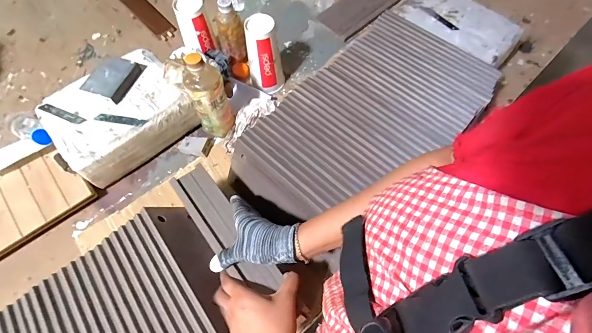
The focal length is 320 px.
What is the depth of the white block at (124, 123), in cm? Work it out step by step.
Edge pixels: (54, 145), (176, 73)
Physical span ≈ 29.8 cm
Span in the image = √((176 − 54)² + (145 − 73)²) = 142 px
Distance = focal length × physical span / span in the image = 320 × 29.8 / 142 = 67.2 cm
